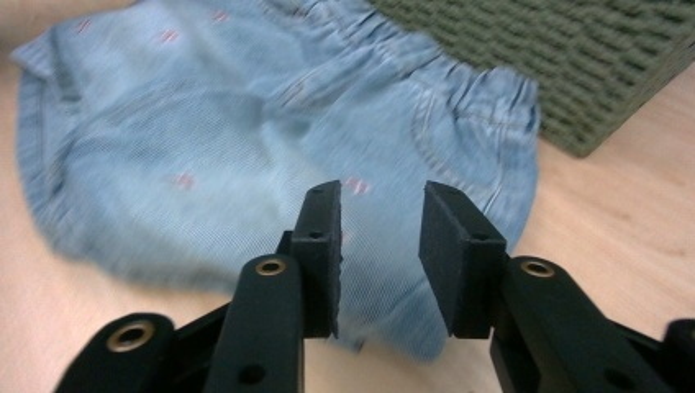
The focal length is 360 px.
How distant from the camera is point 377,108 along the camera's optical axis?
248mm

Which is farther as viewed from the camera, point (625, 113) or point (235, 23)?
point (235, 23)

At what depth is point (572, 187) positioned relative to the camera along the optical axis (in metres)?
0.241

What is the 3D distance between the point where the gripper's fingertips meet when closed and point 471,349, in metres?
0.109

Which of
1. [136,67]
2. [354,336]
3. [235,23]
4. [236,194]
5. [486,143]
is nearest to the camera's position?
[354,336]

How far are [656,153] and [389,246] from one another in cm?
22.5

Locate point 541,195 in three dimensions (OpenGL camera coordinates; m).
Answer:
(0.130, 0.000, -0.236)

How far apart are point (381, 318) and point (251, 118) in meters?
0.156

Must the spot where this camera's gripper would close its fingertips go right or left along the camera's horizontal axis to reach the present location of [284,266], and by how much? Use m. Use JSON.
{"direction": "left", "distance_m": 0.022}

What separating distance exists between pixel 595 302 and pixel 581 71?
14.2 centimetres

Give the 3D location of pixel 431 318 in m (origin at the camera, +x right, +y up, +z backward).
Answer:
(0.042, -0.060, -0.175)

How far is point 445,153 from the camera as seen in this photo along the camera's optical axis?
0.226 m

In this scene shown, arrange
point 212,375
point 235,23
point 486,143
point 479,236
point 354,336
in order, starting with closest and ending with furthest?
point 212,375 → point 479,236 → point 354,336 → point 486,143 → point 235,23

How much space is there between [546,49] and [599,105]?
0.163 feet

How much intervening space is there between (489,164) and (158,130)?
216 mm

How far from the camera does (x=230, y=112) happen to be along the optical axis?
0.803ft

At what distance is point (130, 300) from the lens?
0.188 meters

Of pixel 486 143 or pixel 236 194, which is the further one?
pixel 486 143

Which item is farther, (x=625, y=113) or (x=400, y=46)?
(x=400, y=46)

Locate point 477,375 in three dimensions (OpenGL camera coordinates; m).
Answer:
(0.063, -0.086, -0.170)

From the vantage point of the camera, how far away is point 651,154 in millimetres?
261

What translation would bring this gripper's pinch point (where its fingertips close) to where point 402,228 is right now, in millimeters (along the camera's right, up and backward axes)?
(22, -12, -88)

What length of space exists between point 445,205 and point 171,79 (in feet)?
0.800

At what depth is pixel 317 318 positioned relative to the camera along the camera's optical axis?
0.077 meters

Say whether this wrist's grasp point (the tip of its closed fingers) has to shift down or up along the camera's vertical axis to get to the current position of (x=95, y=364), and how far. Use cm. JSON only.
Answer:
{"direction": "down", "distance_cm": 1.8}

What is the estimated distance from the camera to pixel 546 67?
0.791 ft

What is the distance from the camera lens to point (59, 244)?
0.203 metres
